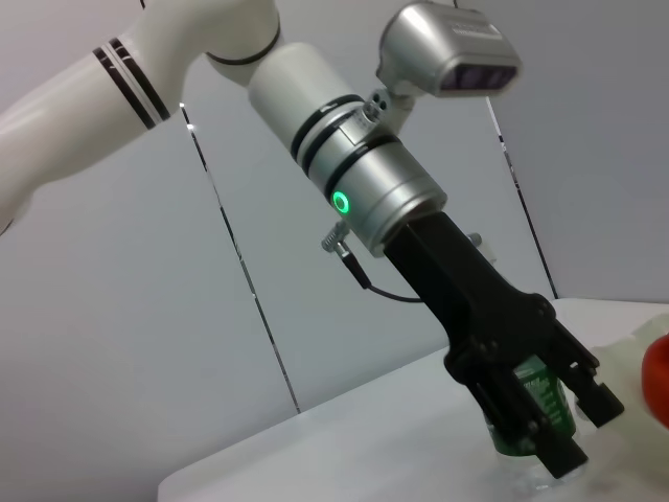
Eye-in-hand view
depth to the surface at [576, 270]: 84.9cm
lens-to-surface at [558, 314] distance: 82.9cm
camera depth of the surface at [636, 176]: 69.4cm
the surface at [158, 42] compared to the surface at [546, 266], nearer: The surface at [158, 42]
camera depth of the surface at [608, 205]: 74.9cm
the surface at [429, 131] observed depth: 87.0cm
